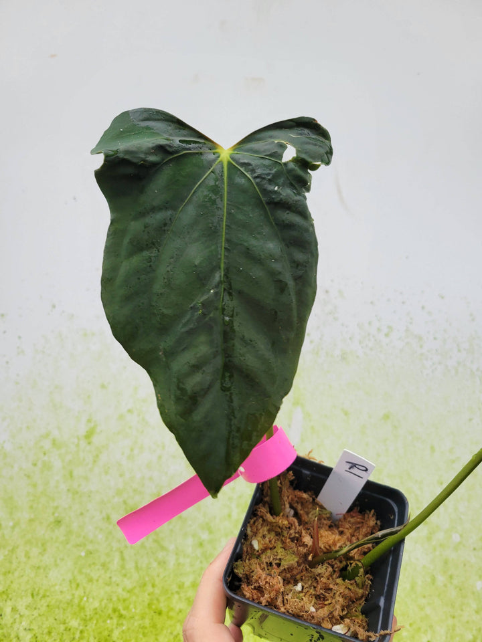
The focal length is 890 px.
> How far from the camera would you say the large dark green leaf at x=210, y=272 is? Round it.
Somewhere near 47 cm.
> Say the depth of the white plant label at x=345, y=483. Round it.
It's 59 cm away.
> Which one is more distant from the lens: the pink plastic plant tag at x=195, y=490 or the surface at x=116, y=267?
The pink plastic plant tag at x=195, y=490 is deeper.
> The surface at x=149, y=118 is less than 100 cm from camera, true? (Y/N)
Y
